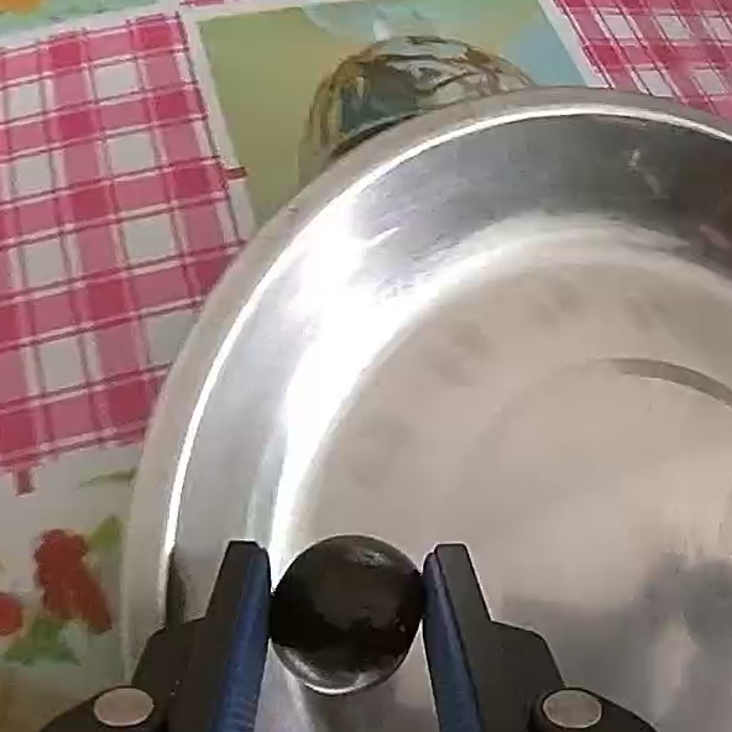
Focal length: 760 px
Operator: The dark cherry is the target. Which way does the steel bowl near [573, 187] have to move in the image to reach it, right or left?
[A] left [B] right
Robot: [A]
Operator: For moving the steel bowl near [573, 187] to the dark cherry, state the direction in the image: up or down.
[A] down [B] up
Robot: [A]
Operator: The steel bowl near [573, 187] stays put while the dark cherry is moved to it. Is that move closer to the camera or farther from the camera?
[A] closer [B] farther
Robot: [B]
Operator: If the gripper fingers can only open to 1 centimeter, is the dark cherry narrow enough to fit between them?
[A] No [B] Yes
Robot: [A]
